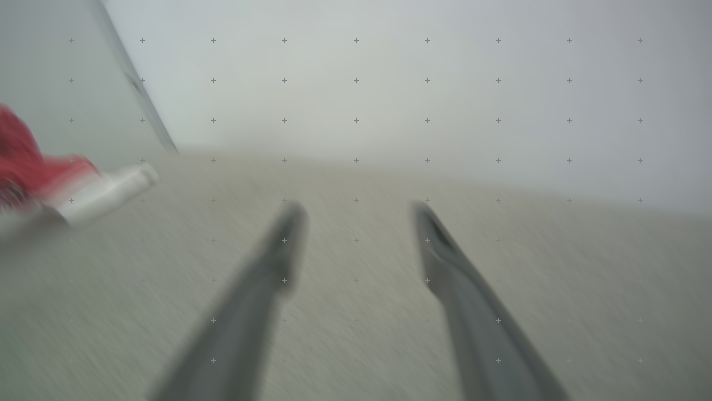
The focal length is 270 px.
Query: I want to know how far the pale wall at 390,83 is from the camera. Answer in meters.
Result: 0.473 m.
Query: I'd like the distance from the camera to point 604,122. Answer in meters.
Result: 0.369 m.
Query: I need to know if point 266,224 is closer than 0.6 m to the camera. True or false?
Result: True.
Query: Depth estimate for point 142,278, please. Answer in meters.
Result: 0.241 m.
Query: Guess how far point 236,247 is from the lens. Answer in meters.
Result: 0.262 m.
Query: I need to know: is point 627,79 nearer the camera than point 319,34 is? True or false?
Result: True.
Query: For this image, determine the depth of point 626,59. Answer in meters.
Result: 0.324 m.
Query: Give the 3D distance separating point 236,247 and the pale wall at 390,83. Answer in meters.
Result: 0.370 m.
